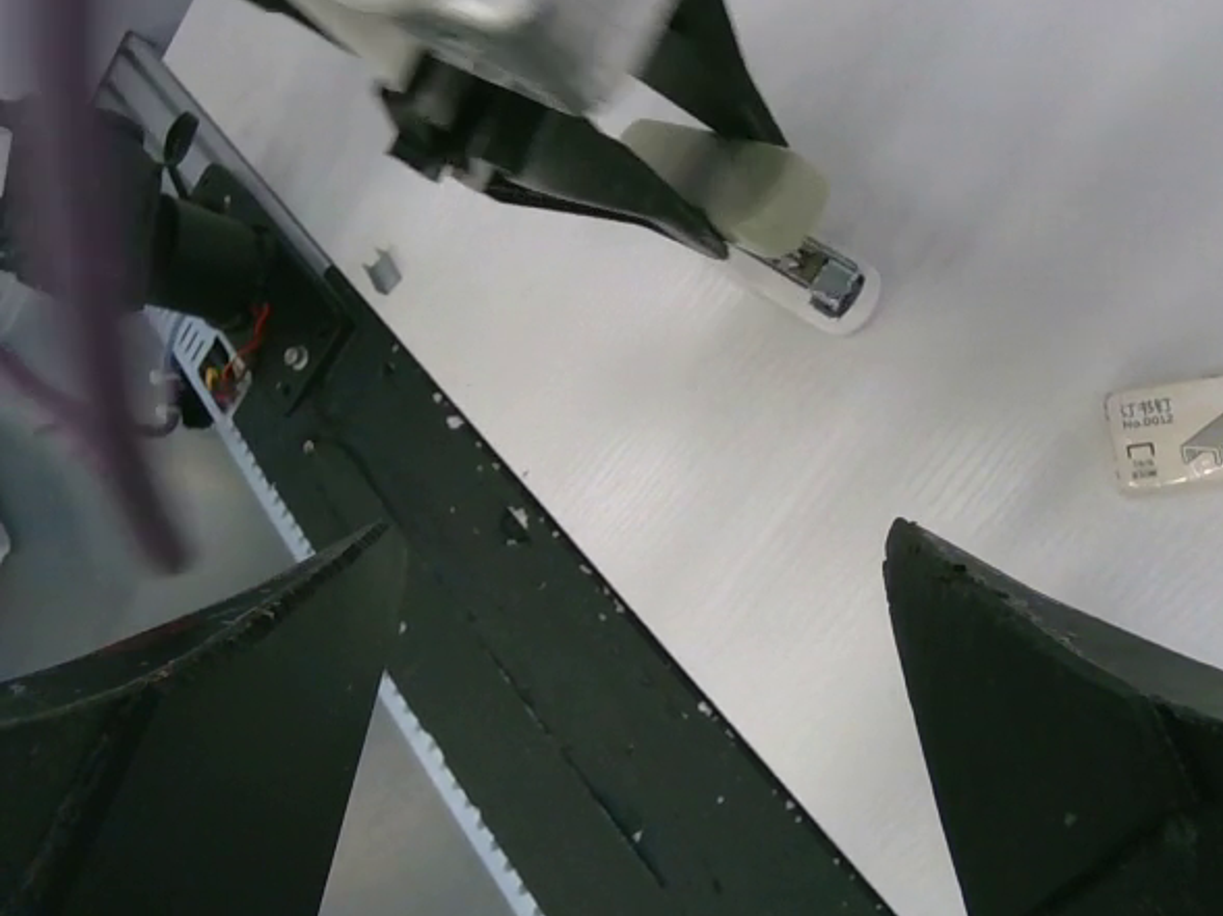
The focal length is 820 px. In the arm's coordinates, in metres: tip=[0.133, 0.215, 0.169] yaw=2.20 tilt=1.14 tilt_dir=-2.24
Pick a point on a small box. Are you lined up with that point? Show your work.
Small box: at (1217, 426)
Spot straight below the gripper: (879, 565)
Error right in the image ≈ 0.104 m
Error up in the image ≈ 0.037 m
Image right, in the arm's axes = (cos(yaw), sin(yaw)) = (cos(2.20), sin(2.20)) = (-0.589, 0.808)
Image up, in the arm's axes = (-sin(yaw), cos(yaw)) = (-0.808, -0.589)
Move = error right × image right + error up × image up = 0.104 × (-0.589, 0.808) + 0.037 × (-0.808, -0.589) = (-0.091, 0.062) m
New position = tip + move = (0.133, 0.215) + (-0.091, 0.062) = (0.042, 0.277) m
Distance to move = √((-0.091)² + 0.062²) = 0.110 m
Lined up (within 0.02 m)? 0.110 ≥ 0.02, so no
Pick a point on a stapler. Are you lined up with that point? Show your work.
Stapler: at (771, 185)
Spot straight below the gripper: (879, 565)
Error right in the image ≈ -0.001 m
Error up in the image ≈ 0.102 m
Image right, in the arm's axes = (cos(yaw), sin(yaw)) = (cos(2.20), sin(2.20)) = (-0.589, 0.808)
Image up, in the arm's axes = (-sin(yaw), cos(yaw)) = (-0.808, -0.589)
Move = error right × image right + error up × image up = -0.001 × (-0.589, 0.808) + 0.102 × (-0.808, -0.589) = (-0.082, -0.061) m
New position = tip + move = (0.133, 0.215) + (-0.082, -0.061) = (0.051, 0.154) m
Distance to move = √((-0.082)² + (-0.061)²) = 0.102 m
Lined up (within 0.02 m)? 0.102 ≥ 0.02, so no
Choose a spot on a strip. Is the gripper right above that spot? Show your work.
Strip: at (542, 632)
Spot straight below the gripper: (879, 565)
Error right in the image ≈ -0.147 m
Error up in the image ≈ -0.028 m
Image right, in the arm's axes = (cos(yaw), sin(yaw)) = (cos(2.20), sin(2.20)) = (-0.589, 0.808)
Image up, in the arm's axes = (-sin(yaw), cos(yaw)) = (-0.808, -0.589)
Move = error right × image right + error up × image up = -0.147 × (-0.589, 0.808) + (-0.028) × (-0.808, -0.589) = (0.109, -0.102) m
New position = tip + move = (0.133, 0.215) + (0.109, -0.102) = (0.242, 0.113) m
Distance to move = √(0.109² + (-0.102)²) = 0.149 m
Lined up (within 0.02 m)? 0.149 ≥ 0.02, so no
